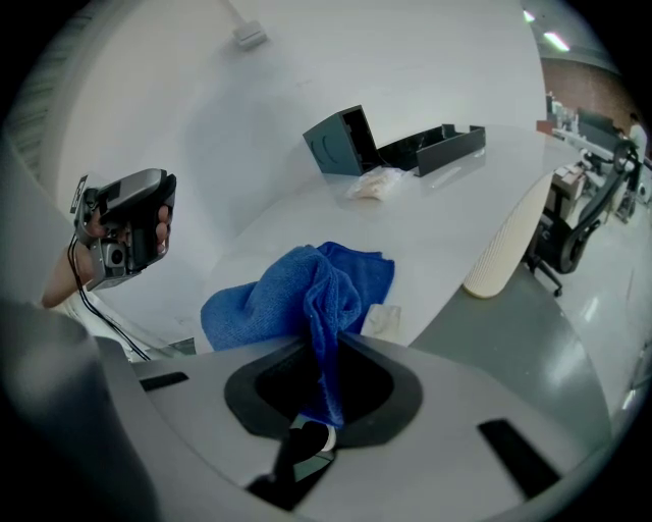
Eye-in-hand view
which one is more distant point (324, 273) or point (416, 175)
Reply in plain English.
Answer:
That would be point (416, 175).
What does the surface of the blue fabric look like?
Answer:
Soft and fuzzy, with folds
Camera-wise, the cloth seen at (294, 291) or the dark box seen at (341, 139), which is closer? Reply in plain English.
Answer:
The cloth is closest.
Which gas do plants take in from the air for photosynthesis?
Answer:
Carbon dioxide
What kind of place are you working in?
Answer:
You are at a white table in an indoor space that looks like an office or lab.
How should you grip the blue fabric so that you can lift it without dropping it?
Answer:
Pinch a thick fold firmly
